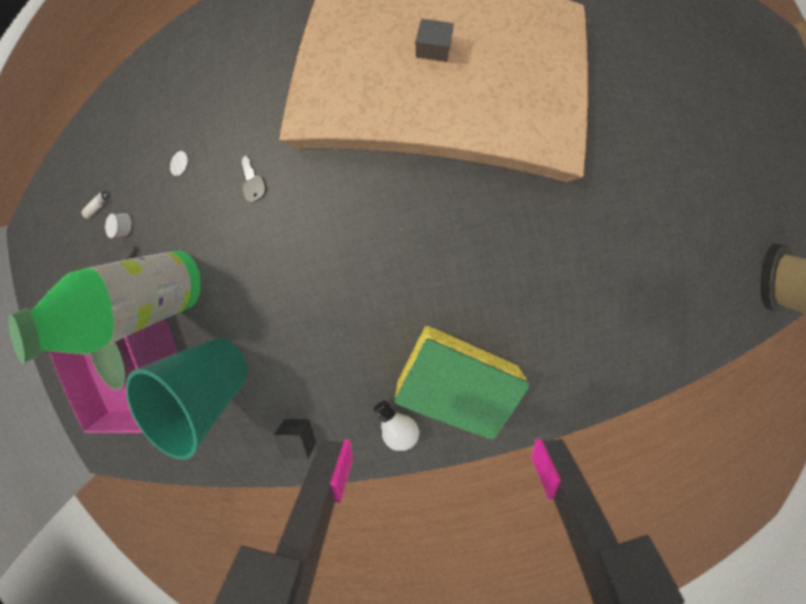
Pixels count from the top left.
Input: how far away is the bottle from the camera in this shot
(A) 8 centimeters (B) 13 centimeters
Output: (B)
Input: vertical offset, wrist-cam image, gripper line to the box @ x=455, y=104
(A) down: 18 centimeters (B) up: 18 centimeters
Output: (B)
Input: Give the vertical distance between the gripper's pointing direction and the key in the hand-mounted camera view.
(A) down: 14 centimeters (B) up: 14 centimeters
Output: (B)
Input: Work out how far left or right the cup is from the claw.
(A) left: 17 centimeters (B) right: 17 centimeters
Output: (A)
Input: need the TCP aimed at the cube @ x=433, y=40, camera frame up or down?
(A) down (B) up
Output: (B)
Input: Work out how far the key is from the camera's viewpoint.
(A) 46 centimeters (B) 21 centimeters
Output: (B)
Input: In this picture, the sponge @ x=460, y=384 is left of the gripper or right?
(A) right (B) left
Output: (A)
